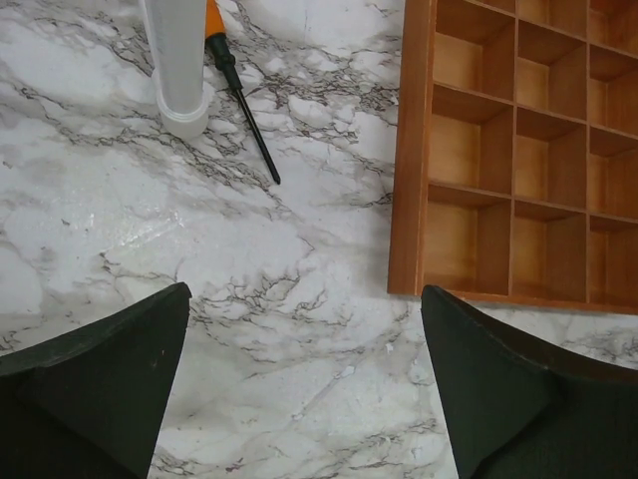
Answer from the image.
### Determine whether the orange-handled screwdriver at (215,30) is within 7.7 in of the end-effector fingertips.
No

